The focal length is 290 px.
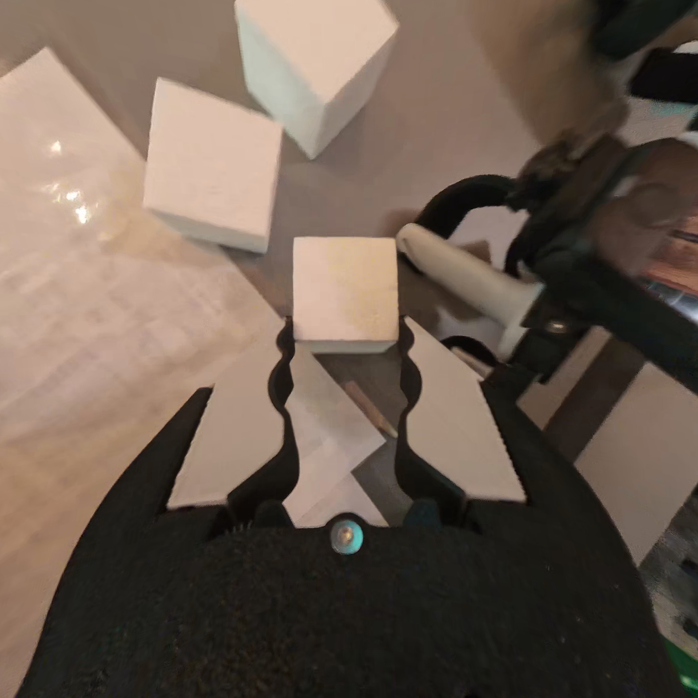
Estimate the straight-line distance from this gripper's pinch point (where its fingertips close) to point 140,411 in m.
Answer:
0.135

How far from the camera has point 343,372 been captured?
0.198 meters

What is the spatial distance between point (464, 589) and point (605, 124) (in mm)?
310

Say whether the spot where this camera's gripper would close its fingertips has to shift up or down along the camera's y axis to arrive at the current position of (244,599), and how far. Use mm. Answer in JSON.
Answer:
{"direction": "down", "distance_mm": 52}

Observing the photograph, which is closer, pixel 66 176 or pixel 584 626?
pixel 584 626

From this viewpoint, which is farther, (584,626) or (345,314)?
(345,314)

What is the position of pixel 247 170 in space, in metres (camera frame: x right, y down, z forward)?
(-0.043, -0.076, 0.125)

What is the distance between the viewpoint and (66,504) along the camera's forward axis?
16.7cm

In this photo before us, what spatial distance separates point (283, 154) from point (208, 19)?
72 mm

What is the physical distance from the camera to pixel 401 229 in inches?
6.95

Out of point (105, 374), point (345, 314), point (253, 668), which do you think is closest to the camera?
point (253, 668)

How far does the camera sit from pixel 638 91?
186 mm

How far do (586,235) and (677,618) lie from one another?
2.698 meters

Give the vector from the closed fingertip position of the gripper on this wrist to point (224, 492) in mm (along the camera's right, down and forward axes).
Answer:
(-26, 44, -91)

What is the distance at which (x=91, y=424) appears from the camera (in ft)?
0.550

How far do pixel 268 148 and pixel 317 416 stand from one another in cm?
15.1

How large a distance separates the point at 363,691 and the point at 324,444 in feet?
0.551

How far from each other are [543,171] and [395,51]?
16.2 centimetres

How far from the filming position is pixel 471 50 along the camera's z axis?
0.609ft

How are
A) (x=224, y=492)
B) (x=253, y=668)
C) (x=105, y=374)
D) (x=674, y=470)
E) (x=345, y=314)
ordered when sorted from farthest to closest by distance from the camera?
(x=674, y=470), (x=105, y=374), (x=345, y=314), (x=224, y=492), (x=253, y=668)

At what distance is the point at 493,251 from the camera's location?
209 mm

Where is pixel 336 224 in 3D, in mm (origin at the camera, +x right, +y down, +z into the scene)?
(-8, -78, 184)

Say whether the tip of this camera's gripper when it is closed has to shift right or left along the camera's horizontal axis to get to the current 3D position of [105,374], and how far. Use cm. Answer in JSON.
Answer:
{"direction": "left", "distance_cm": 13.8}

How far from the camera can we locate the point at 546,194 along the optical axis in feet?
0.281

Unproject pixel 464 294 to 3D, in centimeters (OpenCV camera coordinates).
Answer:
(6.6, -3.1, 16.8)

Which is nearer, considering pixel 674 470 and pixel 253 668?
pixel 253 668

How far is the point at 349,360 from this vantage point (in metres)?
0.198
